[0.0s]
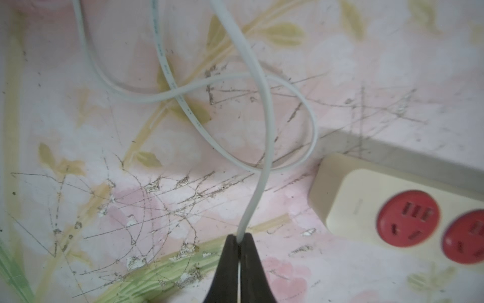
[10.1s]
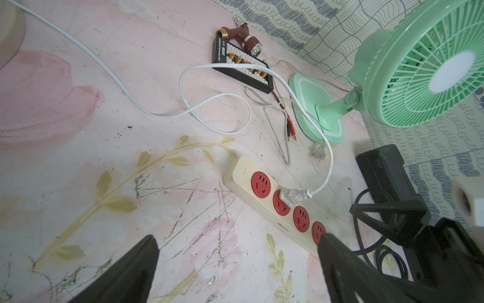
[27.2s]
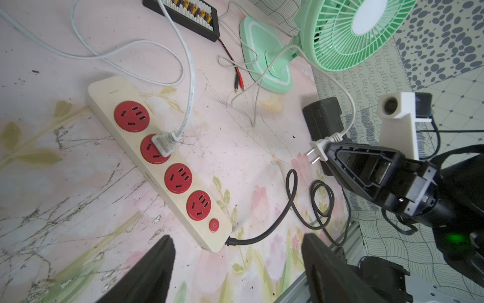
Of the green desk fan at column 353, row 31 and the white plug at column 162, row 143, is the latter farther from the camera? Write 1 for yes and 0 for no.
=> 0
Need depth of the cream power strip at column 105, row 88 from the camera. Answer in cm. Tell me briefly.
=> About 19.4 cm.
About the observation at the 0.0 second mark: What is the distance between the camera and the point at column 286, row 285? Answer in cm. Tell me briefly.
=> Close to 15.7 cm.
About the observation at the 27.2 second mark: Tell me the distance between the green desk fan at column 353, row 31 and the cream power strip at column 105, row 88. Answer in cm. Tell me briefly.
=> Close to 41.5 cm.
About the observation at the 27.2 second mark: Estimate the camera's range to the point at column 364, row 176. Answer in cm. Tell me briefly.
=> 22.0 cm or so.
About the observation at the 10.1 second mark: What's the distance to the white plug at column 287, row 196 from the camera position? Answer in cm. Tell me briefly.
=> Estimated at 25.8 cm.
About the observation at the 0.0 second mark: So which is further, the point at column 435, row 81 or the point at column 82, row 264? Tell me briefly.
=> The point at column 82, row 264, it's more distant.
